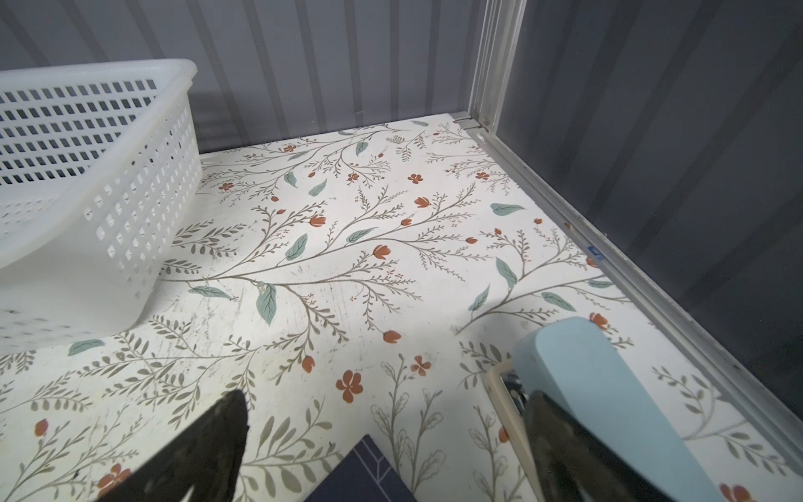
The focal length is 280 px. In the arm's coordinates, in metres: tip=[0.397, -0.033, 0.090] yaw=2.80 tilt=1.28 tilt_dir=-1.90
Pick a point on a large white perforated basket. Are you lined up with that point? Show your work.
Large white perforated basket: pixel (131, 182)
Going straight down, the gripper lands at: (393, 459)
Gap right in the picture: about -0.167 m
Gap up in the picture: about 0.121 m
Picture right, in the arm's axes = (cos(yaw), sin(yaw)) = (cos(2.80), sin(2.80)) = (-0.942, 0.335)
Picture up, in the arm's axes = (-sin(yaw), cos(yaw)) = (-0.335, -0.942)
Move = gap right * picture right + gap up * picture up = -0.167 * (-0.942, 0.335) + 0.121 * (-0.335, -0.942) = (0.117, -0.170) m
Target = tip + move = (0.397, -0.033) + (0.117, -0.170) = (0.514, -0.203) m
Distance to move = sqrt(0.117^2 + (-0.170)^2) = 0.206 m
Lined up (within 0.02 m)? 0.206 >= 0.02, so no
